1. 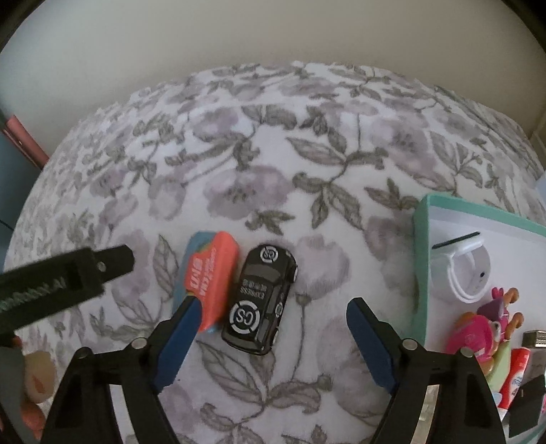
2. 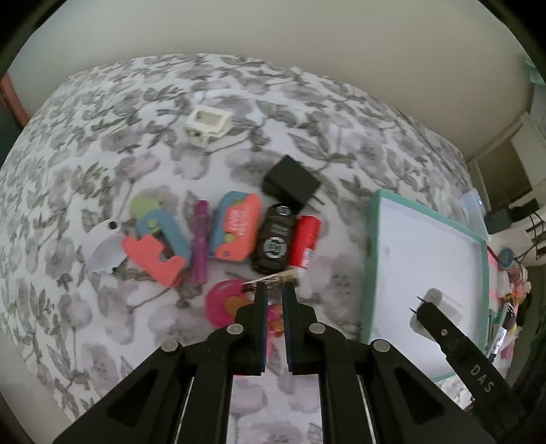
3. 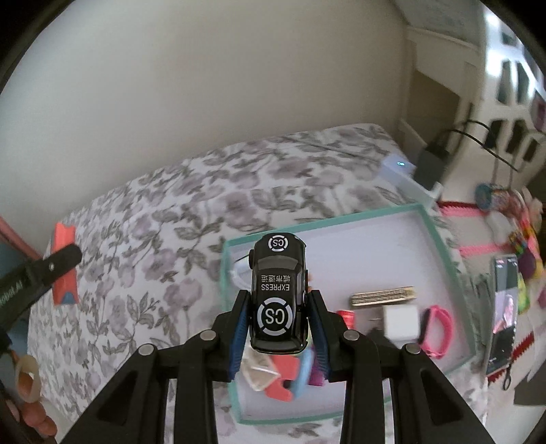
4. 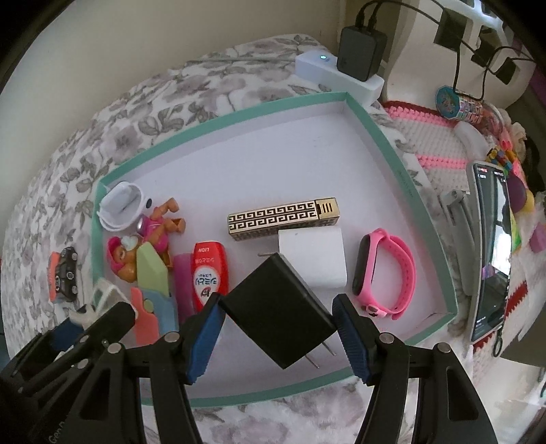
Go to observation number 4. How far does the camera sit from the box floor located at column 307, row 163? approximately 7.0 in
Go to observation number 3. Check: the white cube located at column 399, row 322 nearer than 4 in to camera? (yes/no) no
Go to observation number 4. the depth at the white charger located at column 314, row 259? approximately 5.1 in
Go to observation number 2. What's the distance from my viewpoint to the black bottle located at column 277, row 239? approximately 7.3 in
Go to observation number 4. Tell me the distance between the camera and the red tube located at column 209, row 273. approximately 5.4 in
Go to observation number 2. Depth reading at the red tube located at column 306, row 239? approximately 7.7 in
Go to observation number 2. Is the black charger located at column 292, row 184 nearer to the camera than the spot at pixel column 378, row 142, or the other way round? the black charger located at column 292, row 184
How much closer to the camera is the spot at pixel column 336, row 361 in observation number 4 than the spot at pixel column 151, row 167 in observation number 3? 14.0 in
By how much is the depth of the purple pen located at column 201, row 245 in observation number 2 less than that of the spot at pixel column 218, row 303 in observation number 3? 3.1 in
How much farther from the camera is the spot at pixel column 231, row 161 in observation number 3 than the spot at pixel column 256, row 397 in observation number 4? 11.9 in
